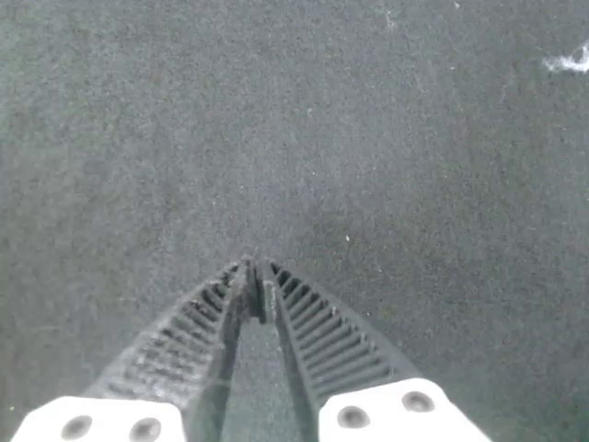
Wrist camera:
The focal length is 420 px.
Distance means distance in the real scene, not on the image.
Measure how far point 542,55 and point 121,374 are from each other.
Approx. 0.180 m

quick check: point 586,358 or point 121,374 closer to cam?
Point 121,374

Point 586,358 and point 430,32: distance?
Approx. 0.134 m

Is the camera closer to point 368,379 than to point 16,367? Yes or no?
Yes

